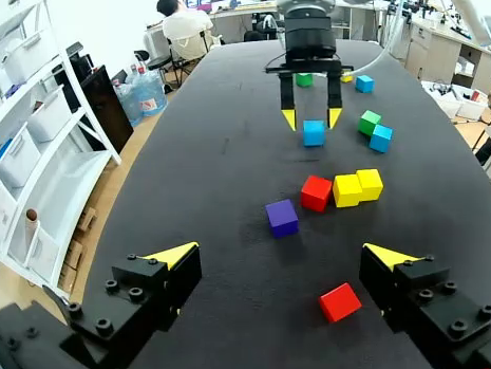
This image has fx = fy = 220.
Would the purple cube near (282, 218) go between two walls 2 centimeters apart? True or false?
False.
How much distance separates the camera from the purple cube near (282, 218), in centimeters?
24.4
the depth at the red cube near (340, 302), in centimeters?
17.5
